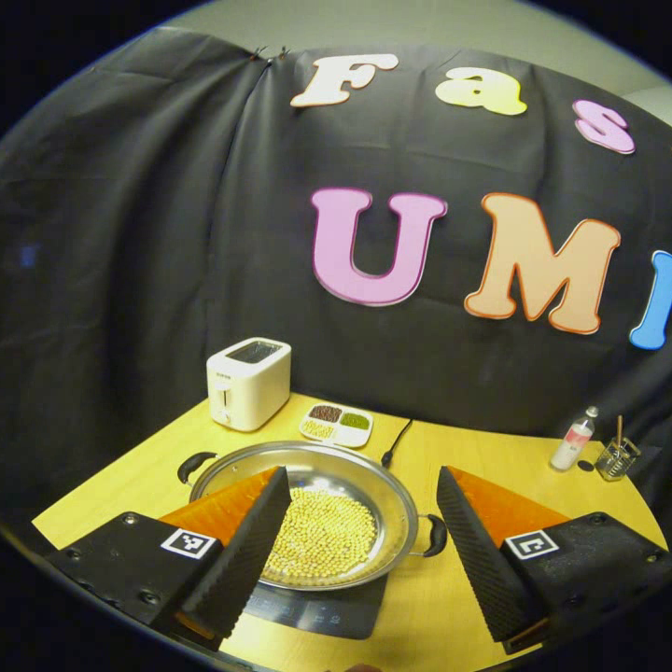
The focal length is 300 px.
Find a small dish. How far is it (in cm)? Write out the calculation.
Pixel: (337, 425)
Edges: (303, 418), (371, 432)
Apparent size = √((371 - 303)² + (432 - 418)²) = 69 px
Real size ≈ 15.4 cm
Distance from the camera = focal length × real size / apparent size = 300 × 15.4 / 69 = 67.0 cm
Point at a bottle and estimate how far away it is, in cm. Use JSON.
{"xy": [574, 439], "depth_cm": 49.0}
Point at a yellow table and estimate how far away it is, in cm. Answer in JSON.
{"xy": [495, 448], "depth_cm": 61.7}
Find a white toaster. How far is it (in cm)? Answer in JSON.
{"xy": [248, 381], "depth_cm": 52.0}
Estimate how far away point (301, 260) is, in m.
0.651
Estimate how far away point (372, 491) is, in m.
0.352
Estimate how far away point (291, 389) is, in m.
0.765
